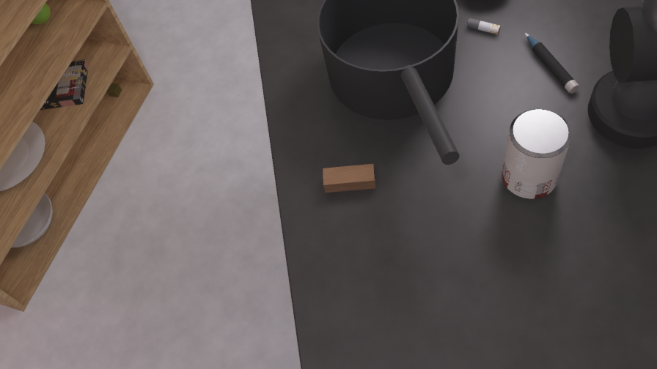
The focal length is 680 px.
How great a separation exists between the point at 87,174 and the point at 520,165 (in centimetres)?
142.3

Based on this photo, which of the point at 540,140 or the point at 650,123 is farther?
the point at 650,123

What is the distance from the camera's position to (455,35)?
94.7 cm

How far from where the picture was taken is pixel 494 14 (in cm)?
109.3

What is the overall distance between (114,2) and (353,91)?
160.8cm

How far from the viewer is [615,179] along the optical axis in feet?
3.01

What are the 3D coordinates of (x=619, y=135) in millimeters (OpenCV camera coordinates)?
(394, -66, 923)

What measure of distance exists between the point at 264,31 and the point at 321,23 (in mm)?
174

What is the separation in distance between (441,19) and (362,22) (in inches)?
5.16

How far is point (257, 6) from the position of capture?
3.832 feet

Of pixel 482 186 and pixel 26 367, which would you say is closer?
pixel 482 186

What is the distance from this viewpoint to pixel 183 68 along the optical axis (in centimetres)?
211.6

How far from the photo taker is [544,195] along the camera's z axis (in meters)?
0.91

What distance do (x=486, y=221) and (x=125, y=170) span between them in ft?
4.28

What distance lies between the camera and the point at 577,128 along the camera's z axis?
96.5 centimetres

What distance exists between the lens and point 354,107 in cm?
101.4

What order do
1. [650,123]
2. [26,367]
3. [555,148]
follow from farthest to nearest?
1. [26,367]
2. [650,123]
3. [555,148]

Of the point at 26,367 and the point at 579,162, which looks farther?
the point at 26,367

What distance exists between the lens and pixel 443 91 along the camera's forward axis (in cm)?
101.3

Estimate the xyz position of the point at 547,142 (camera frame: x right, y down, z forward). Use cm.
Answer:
(26.7, -5.1, 83.1)

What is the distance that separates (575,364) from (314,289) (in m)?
0.33

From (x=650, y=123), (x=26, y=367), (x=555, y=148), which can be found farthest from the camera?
(x=26, y=367)

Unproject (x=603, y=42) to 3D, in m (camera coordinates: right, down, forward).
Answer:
(0.419, -0.217, 1.037)
